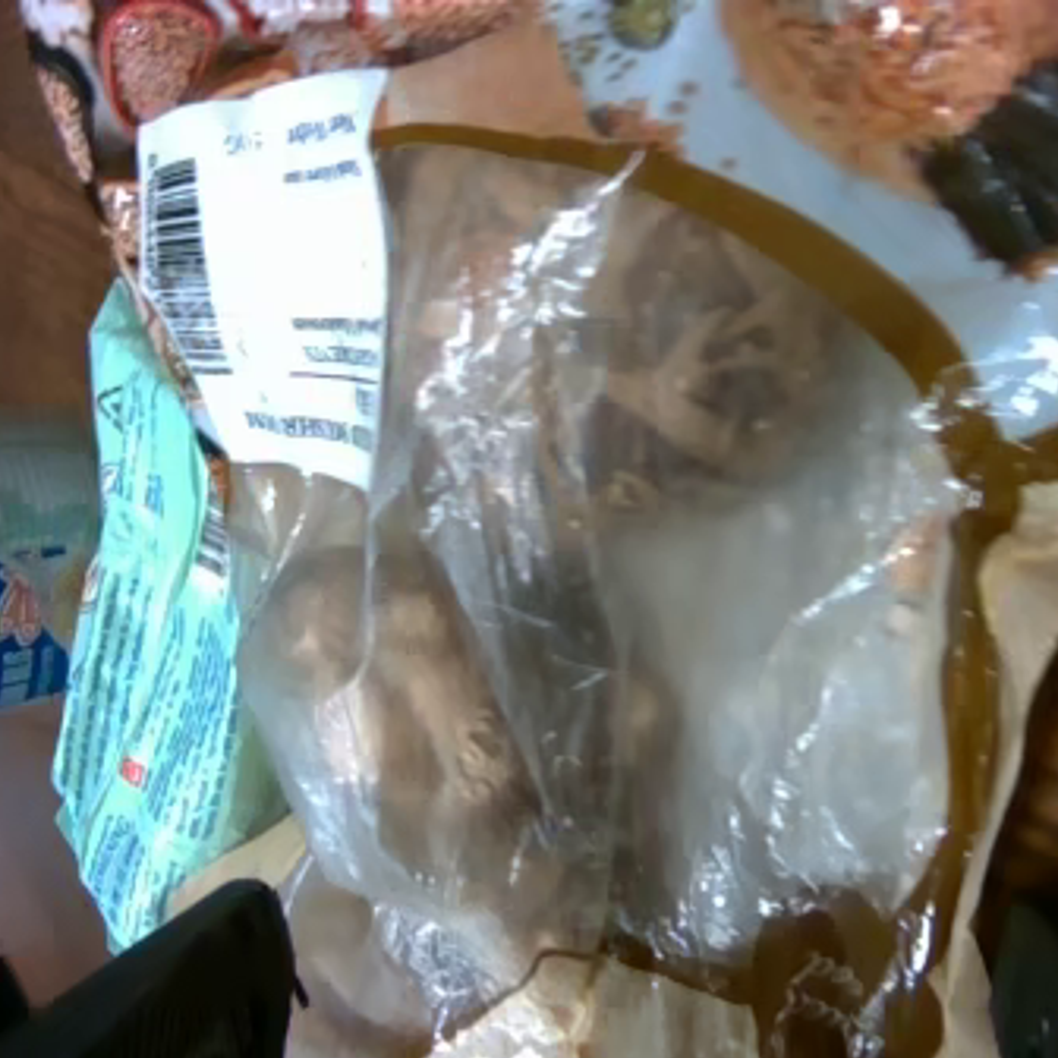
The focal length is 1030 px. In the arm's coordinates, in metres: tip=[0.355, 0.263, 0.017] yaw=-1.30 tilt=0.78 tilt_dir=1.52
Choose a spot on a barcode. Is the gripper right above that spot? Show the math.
Barcode: pixel (177, 269)
Where the gripper would land: (711, 899)
Offset right in the image ≈ -0.083 m
Offset up in the image ≈ 0.064 m
Image right, in the arm's axes = (cos(yaw), sin(yaw)) = (cos(-1.30), sin(-1.30)) = (0.267, -0.964)
Image up, in the arm's axes = (-sin(yaw), cos(yaw)) = (0.964, 0.267)
Move = offset right × image right + offset up × image up = -0.083 × (0.267, -0.964) + 0.064 × (0.964, 0.267) = (0.040, 0.097) m
New position = tip + move = (0.355, 0.263) + (0.040, 0.097) = (0.395, 0.360) m
Distance to move = √(0.040² + 0.097²) = 0.105 m
Lined up (within 0.02 m)? 0.105 ≥ 0.02, so no
